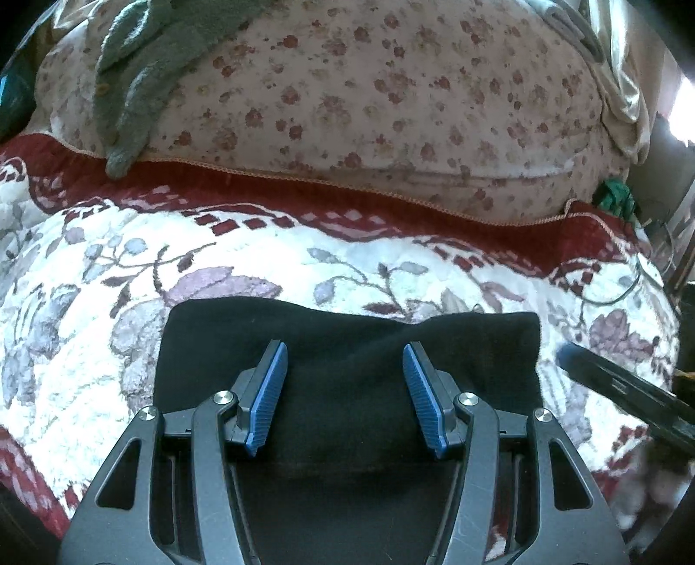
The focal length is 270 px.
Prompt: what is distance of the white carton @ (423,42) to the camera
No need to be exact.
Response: not found

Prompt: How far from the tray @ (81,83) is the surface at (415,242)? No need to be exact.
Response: tray not visible

